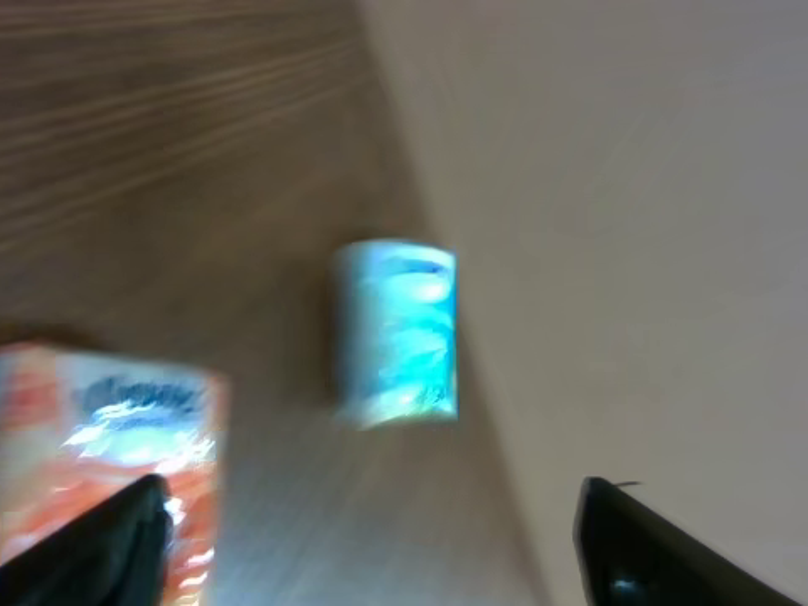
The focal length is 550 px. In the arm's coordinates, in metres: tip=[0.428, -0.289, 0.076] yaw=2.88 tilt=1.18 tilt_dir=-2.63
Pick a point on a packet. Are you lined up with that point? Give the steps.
Packet: pixel (81, 421)
Spot straight below the gripper: (78, 484)
Gap right in the picture: about -0.013 m
Gap up in the picture: about 0.014 m
Picture right, in the arm's axes = (cos(yaw), sin(yaw)) = (cos(2.88), sin(2.88)) = (-0.966, 0.259)
Picture up, in the arm's axes = (-sin(yaw), cos(yaw)) = (-0.259, -0.966)
Move = gap right * picture right + gap up * picture up = -0.013 * (-0.966, 0.259) + 0.014 * (-0.259, -0.966) = (0.009, -0.017) m
Target = tip + move = (0.428, -0.289) + (0.009, -0.017) = (0.437, -0.306) m
Length of the move = sqrt(0.009^2 + (-0.017)^2) = 0.019 m
Lined up (within 0.02 m)? 0.019 < 0.02, so yes
